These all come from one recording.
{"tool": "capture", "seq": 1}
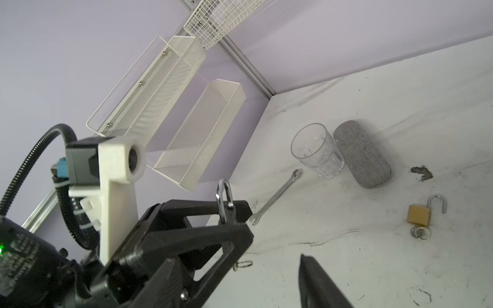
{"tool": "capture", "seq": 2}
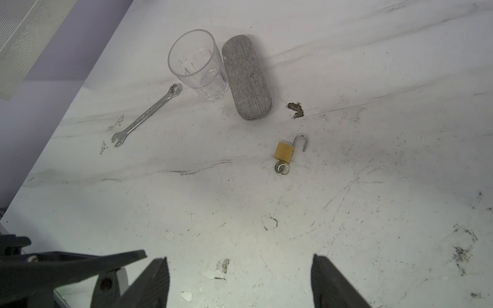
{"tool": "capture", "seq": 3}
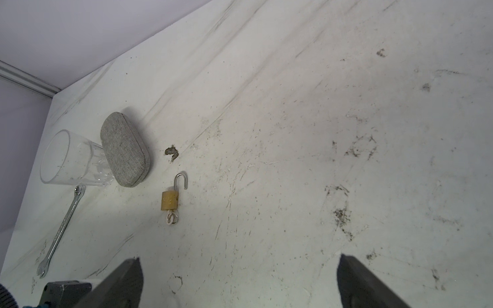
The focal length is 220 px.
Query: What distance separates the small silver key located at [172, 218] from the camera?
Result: 0.313 metres
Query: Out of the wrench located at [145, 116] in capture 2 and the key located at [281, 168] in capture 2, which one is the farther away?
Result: The wrench
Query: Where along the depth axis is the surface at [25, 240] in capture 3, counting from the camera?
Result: 0.496 metres
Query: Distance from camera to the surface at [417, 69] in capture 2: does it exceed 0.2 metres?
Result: Yes
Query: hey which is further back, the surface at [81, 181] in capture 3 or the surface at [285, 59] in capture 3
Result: The surface at [81, 181] in capture 3
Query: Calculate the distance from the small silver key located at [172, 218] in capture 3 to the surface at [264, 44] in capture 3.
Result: 0.267 metres
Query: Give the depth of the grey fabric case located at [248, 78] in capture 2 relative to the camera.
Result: 0.360 metres
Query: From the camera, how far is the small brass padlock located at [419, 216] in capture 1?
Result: 0.338 metres
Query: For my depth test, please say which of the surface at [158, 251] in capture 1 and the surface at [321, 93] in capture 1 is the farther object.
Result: The surface at [321, 93] in capture 1
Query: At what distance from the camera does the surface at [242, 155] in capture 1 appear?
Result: 0.800 metres
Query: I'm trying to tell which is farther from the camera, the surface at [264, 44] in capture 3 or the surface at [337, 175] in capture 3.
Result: The surface at [264, 44] in capture 3
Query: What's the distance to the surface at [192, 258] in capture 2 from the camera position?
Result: 0.343 metres
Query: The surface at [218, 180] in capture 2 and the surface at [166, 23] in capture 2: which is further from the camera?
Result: The surface at [166, 23] in capture 2
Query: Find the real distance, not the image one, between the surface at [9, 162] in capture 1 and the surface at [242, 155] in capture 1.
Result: 0.606 metres
